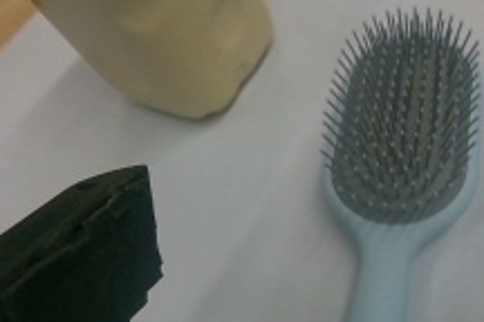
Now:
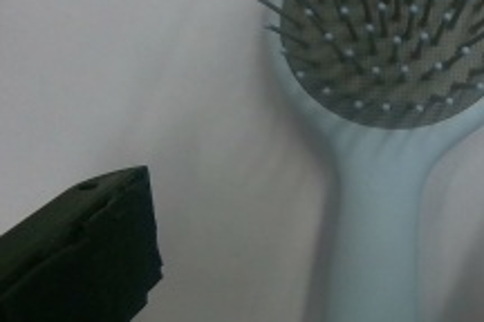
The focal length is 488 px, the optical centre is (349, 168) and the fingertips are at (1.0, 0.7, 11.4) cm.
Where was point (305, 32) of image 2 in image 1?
[343, 170]
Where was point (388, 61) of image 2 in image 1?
[392, 185]
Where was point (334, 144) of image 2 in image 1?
[358, 235]
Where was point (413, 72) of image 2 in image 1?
[404, 190]
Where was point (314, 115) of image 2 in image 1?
[347, 217]
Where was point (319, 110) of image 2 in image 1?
[350, 214]
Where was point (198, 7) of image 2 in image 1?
[282, 160]
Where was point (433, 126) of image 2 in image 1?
[418, 223]
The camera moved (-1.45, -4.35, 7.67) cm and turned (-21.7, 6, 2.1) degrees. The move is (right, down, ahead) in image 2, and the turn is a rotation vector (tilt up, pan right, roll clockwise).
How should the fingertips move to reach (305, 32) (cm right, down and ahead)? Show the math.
Match in image 1: (343, 170)
Lens distortion: small
Without the rotation = (343, 170) rotated by (21.7, -6, -2.1) degrees = (285, -23)
Parallax in y = -23 - 32 = -55 px
Pixels from centre = -23 - 168 = -191 px
Depth = (focal length * move down - pixels from centre * move ahead) / parallax = (488 * (-4.35) - (-191) * 7.67) / (-55) = (-2122.8 - (-1464.97)) / (-55) = -657.83 / (-55) = 12.0 cm
Right of the camera = (x - centre x) * depth / focal length = (305 - 349) * 12.0 / 488 = -1.1 cm
Down from the camera = (y - centre y) * depth / focal length = (32 - 168) * 12.0 / 488 = -3.3 cm
Offset = (right, down, depth) - fingertips = (-1.1, -3.3, 12.0) - (1.0, 0.7, 11.4) = (-2.1, -4.0, 0.6) cm
Would closing now pinch that exact spot? no
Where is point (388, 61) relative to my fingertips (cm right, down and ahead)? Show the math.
Match in image 1: (392, 185)
Lens distortion: small
Without the rotation = (392, 185) rotated by (21.7, -6, -2.1) degrees = (338, -7)
Parallax in y = -7 - 61 = -68 px
Pixels from centre = -7 - 168 = -175 px
Depth = (focal length * move down - pixels from centre * move ahead) / parallax = (488 * (-4.35) - (-175) * 7.67) / (-68) = (-2122.8 - (-1342.25)) / (-68) = -780.55 / (-68) = 11.5 cm
Right of the camera = (x - centre x) * depth / focal length = (388 - 349) * 11.5 / 488 = 0.9 cm
Down from the camera = (y - centre y) * depth / focal length = (61 - 168) * 11.5 / 488 = -2.5 cm
Offset = (right, down, depth) - fingertips = (0.9, -2.5, 11.5) - (1.0, 0.7, 11.4) = (-0.1, -3.2, 0.1) cm
Would closing now pinch that exact spot? no
